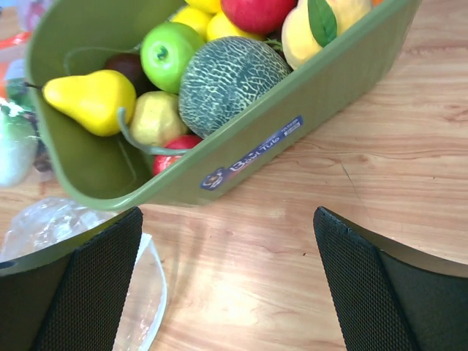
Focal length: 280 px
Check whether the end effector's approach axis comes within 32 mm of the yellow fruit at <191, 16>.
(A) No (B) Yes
A
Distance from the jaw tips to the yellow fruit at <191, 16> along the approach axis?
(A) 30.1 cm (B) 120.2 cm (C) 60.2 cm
A
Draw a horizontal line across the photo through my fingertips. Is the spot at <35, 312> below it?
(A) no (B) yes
B
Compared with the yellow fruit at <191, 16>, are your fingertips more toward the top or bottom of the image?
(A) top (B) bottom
B
